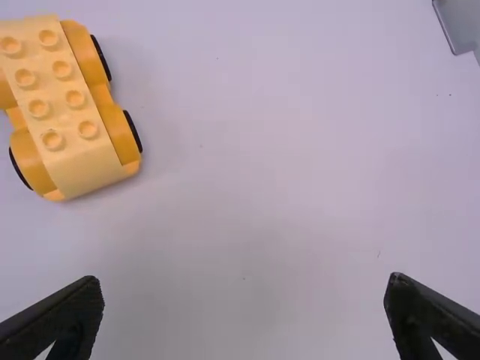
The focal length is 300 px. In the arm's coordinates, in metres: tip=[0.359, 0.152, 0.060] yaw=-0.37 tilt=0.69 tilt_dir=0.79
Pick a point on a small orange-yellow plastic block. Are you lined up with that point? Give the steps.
Small orange-yellow plastic block: at (57, 106)
Spot straight below the gripper: (195, 263)
Offset right in the picture: about -0.074 m
Offset up in the picture: about 0.077 m
Picture right, in the arm's axes = (cos(yaw), sin(yaw)) = (cos(-0.37), sin(-0.37)) = (0.932, -0.362)
Picture up, in the arm's axes = (-sin(yaw), cos(yaw)) = (0.362, 0.932)
Move = offset right * picture right + offset up * picture up = -0.074 * (0.932, -0.362) + 0.077 * (0.362, 0.932) = (-0.041, 0.099) m
Goal = tip + move = (0.359, 0.152) + (-0.041, 0.099) = (0.318, 0.251) m
Length of the move = sqrt((-0.041)^2 + 0.099^2) = 0.107 m
Lined up (within 0.02 m)? 0.107 >= 0.02, so no
